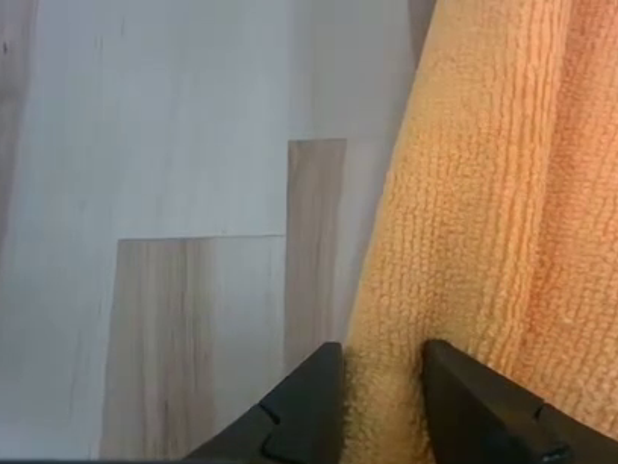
| the orange towel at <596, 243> horizontal side vs hand | Right |
| in-hand camera vertical offset from the tool axis to the orange towel | 2.4 cm up |
| range to the orange towel | 10.9 cm |
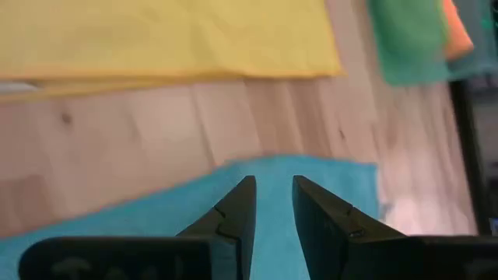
| the yellow towel at <142, 42> horizontal side vs hand | Left |
| in-hand camera vertical offset from the tool axis to the fabric at <154, 216> | 4.4 cm down |
| range to the yellow towel at <142, 42> | 16.2 cm |
